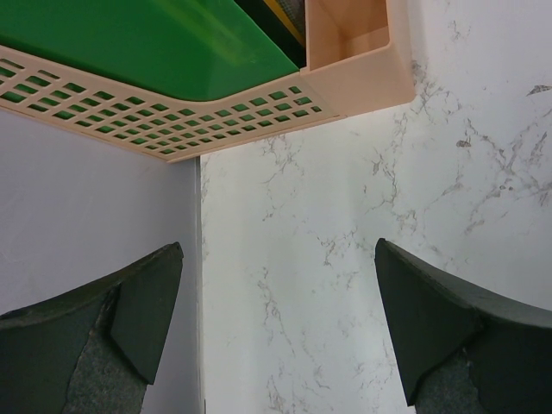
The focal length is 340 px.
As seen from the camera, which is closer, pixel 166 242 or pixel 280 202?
pixel 280 202

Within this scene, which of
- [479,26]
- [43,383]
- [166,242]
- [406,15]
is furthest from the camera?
[166,242]

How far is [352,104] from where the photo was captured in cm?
30.6

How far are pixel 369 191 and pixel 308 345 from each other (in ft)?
0.509

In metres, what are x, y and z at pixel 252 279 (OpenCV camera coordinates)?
(-0.031, 0.076, 0.361)

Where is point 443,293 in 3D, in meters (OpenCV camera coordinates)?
(0.043, 0.022, 0.088)

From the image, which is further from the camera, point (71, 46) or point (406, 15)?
point (406, 15)

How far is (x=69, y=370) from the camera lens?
0.231 feet

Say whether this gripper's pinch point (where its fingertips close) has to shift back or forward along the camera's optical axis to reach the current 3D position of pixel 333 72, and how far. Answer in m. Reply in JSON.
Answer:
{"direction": "forward", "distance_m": 0.103}

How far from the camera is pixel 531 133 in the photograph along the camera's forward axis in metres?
0.250

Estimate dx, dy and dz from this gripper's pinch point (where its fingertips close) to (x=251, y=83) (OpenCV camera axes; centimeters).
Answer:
(-2.3, -12.1, 12.7)

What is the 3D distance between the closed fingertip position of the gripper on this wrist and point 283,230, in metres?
0.200

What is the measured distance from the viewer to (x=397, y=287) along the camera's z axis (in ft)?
0.397

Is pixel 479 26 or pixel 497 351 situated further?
pixel 479 26

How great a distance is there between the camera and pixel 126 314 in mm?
96

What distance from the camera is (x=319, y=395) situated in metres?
0.305

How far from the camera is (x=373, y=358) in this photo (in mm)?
285

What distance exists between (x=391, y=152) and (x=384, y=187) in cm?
3.3

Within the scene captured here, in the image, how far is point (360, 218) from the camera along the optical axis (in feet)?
1.014

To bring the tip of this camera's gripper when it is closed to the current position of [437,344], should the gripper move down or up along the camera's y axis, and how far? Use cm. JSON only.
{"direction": "down", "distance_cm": 1.8}

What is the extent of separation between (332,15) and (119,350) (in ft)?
1.027

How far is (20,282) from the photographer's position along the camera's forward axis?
293mm

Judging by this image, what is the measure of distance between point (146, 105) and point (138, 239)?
0.550 feet

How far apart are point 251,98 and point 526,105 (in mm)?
217

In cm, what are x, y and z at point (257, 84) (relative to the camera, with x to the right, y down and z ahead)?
(-1.9, -10.2, 27.7)

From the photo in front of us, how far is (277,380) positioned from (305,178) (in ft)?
0.663

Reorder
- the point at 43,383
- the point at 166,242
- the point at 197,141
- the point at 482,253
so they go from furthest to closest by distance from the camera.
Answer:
the point at 166,242 → the point at 197,141 → the point at 482,253 → the point at 43,383
